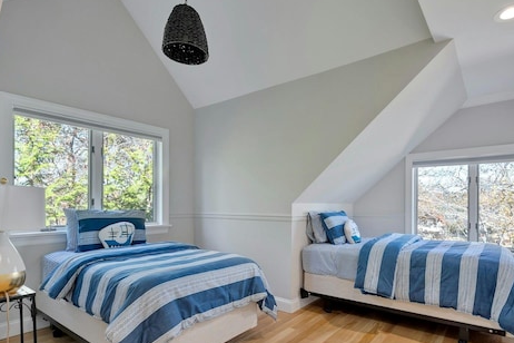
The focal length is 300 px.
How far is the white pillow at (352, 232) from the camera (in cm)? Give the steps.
Opposite edges: (348, 218), (355, 243)
Physical span ≈ 28.9 cm
Span in pixels = √((355 - 348)² + (243 - 218)²) = 26 px
Distance = focal length · physical span / span in pixels = 300 · 28.9 / 26 = 333.5 cm
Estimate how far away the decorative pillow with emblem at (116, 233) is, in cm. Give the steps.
Opposite edges: (98, 235), (135, 230)
Physical span ≈ 35.1 cm
Span in pixels = √((135 - 98)² + (235 - 230)²) = 37 px
Distance = focal length · physical span / span in pixels = 300 · 35.1 / 37 = 284.6 cm
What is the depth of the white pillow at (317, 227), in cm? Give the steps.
Opposite edges: (311, 210), (318, 243)
Physical span ≈ 37.4 cm
Span in pixels = √((318 - 311)² + (243 - 210)²) = 34 px
Distance = focal length · physical span / span in pixels = 300 · 37.4 / 34 = 330.0 cm
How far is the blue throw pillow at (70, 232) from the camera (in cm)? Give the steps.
Opposite edges: (70, 208), (73, 251)
Physical span ≈ 38.6 cm
Span in pixels = √((73 - 70)² + (251 - 208)²) = 43 px
Distance = focal length · physical span / span in pixels = 300 · 38.6 / 43 = 269.3 cm
